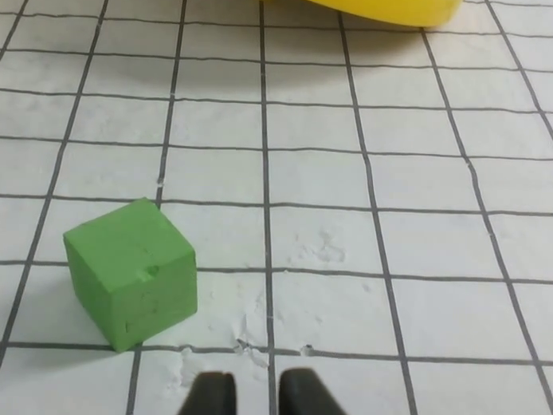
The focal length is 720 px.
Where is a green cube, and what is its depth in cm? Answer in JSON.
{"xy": [131, 253], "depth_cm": 24.7}
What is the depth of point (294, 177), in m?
0.34
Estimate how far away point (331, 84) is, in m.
0.39
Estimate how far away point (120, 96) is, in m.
0.38
